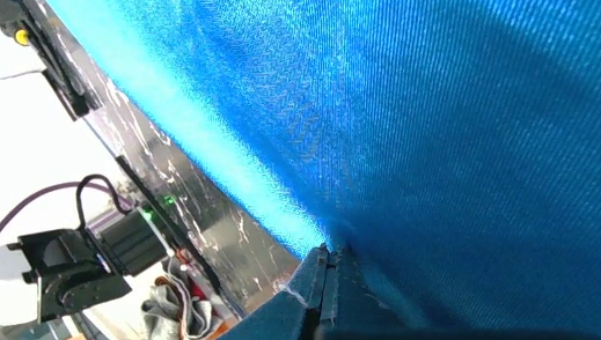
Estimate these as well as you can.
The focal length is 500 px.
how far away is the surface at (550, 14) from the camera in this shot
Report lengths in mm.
60mm.
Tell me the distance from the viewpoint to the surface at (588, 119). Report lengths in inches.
2.5in.
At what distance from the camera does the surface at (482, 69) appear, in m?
0.073m.
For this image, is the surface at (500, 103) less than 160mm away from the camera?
Yes.
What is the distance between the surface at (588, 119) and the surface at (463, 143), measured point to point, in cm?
2.4cm.
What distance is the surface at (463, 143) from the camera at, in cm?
8.5cm.
